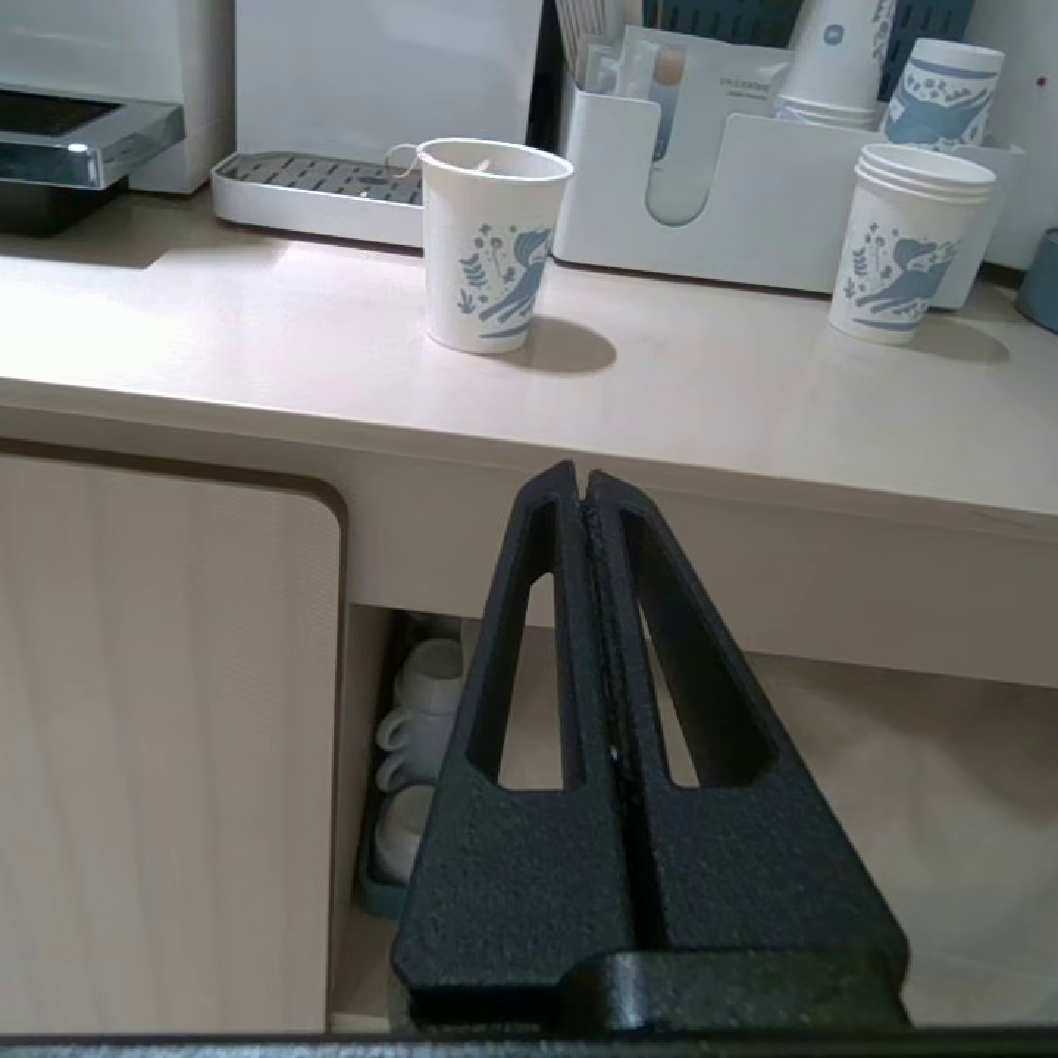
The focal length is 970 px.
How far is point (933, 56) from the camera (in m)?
0.58
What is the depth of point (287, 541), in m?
0.44
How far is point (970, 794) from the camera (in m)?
0.70
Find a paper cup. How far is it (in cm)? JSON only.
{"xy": [494, 181], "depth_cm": 42.8}
